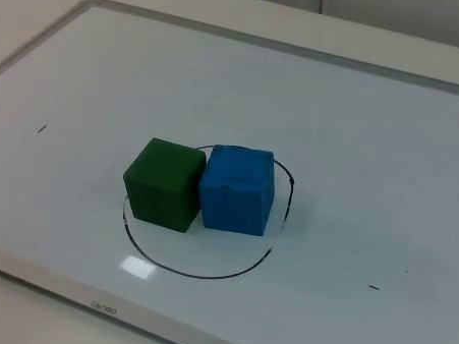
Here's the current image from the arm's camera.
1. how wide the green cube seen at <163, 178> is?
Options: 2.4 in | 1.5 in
2.4 in
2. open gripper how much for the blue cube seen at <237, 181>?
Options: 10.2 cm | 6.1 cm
6.1 cm
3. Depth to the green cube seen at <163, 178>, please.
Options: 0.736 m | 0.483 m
0.483 m
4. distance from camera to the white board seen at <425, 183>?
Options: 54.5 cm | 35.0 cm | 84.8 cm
54.5 cm
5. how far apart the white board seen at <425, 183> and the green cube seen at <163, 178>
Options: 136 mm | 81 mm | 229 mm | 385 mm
229 mm
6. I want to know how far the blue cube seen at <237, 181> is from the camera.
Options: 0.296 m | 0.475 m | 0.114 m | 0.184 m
0.475 m
